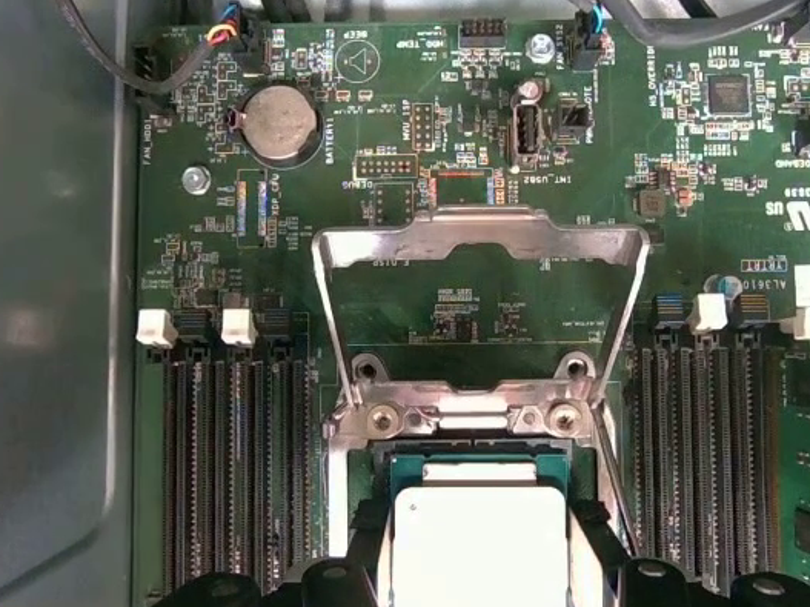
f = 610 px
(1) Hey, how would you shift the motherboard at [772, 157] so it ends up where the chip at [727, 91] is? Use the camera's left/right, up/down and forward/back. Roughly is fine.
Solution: Left 12 mm / up 18 mm / forward 1 mm
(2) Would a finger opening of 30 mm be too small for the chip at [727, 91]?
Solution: No
